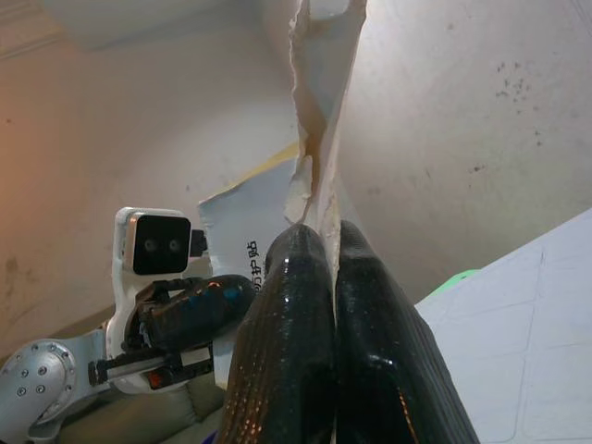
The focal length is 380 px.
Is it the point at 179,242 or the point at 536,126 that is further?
the point at 536,126

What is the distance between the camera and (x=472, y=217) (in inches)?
44.73

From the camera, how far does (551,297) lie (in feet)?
1.514

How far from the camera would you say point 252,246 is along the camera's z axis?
19.1 cm

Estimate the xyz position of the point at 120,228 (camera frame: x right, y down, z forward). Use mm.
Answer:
(-116, 7, 246)

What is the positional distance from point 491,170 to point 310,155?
3.331ft

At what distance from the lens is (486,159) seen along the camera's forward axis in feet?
3.221

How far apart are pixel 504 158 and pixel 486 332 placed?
631 mm

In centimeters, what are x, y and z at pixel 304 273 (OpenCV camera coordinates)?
(0.1, 1.0, 6.7)

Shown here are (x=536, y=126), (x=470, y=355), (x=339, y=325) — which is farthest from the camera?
(x=536, y=126)

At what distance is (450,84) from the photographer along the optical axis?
0.994m

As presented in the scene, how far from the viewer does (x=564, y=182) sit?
83.2cm

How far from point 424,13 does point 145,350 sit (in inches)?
41.92

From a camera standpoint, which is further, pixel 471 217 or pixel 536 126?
pixel 471 217

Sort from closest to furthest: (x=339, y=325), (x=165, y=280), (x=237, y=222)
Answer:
(x=339, y=325) < (x=237, y=222) < (x=165, y=280)

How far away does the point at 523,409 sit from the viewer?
1.016ft

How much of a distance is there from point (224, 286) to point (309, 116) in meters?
0.114

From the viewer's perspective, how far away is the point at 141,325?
0.786 ft

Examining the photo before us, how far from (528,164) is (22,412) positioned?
1.001 m

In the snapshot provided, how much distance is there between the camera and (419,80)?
1095 millimetres

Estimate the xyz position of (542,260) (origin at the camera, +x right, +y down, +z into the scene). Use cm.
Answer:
(38.3, 6.6, 58.2)

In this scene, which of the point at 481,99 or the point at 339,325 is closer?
the point at 339,325

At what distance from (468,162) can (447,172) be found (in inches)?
4.31
